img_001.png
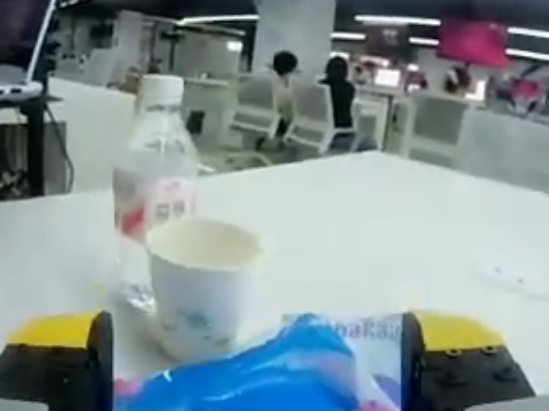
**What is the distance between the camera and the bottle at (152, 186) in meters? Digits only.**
0.26

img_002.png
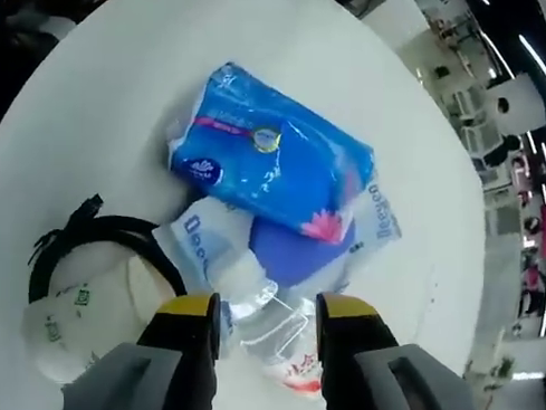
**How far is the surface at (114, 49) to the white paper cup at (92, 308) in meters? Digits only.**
0.21

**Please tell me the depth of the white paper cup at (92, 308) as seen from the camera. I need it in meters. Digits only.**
0.11

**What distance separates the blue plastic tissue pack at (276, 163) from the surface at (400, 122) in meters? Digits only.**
0.32

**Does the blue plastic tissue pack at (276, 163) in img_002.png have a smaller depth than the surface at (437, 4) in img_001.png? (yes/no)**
yes

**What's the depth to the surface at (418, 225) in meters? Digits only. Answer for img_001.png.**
0.56

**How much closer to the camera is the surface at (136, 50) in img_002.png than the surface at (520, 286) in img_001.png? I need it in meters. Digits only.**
0.24

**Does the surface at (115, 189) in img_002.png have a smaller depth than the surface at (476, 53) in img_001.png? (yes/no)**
yes

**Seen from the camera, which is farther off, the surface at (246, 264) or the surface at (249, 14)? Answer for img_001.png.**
surface at (249, 14)

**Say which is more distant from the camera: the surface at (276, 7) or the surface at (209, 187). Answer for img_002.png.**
surface at (276, 7)

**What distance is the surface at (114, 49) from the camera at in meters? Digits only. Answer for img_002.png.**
0.14

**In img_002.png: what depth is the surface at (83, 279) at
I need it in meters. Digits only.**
0.12

